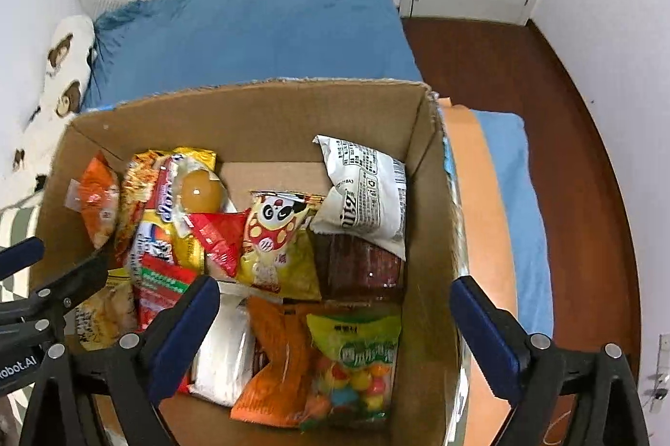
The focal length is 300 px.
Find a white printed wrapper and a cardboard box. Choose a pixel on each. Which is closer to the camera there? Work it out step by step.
White printed wrapper: at (363, 204), depth ≈ 18.6 cm
Cardboard box: at (262, 128), depth ≈ 21.2 cm
Comparison: 18.6 < 21.2
Closer to the camera: white printed wrapper
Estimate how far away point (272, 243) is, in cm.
21.0
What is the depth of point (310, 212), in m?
0.210
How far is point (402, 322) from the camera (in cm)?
20.5
